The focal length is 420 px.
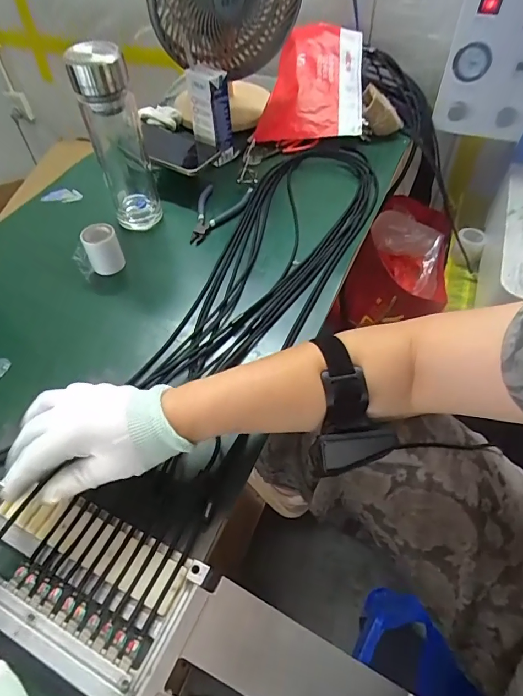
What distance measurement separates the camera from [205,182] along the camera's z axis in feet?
2.186

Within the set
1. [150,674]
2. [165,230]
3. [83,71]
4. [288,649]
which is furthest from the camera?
[165,230]

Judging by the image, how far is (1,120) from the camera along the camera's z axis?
150.5 cm

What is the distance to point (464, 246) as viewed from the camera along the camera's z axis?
775 mm

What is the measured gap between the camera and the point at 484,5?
651 mm

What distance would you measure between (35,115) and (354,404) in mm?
1679

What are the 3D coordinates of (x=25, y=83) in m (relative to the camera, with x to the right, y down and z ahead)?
(-0.801, -0.898, 1.423)

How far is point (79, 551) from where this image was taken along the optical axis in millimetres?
332

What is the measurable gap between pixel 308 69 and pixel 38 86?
116.3 cm

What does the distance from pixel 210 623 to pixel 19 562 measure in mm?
161

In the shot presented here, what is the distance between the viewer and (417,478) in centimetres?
37.1

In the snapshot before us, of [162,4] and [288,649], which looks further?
[162,4]

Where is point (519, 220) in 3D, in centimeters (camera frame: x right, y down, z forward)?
(41.4, -20.5, 67.5)

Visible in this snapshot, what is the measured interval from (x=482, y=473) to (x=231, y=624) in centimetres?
25.0

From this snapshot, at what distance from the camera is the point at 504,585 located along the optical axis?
372 millimetres

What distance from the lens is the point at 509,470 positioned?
395 millimetres

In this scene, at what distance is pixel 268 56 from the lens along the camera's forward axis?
2.506 ft

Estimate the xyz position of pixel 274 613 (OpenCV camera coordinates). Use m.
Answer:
(0.010, 0.201, 0.318)

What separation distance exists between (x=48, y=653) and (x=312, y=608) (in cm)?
89.6

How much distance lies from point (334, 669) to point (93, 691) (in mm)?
170

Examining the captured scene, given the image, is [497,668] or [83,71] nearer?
[497,668]

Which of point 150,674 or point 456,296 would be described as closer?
point 150,674

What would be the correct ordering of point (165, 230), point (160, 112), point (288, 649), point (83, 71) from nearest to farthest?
point (288, 649)
point (83, 71)
point (165, 230)
point (160, 112)
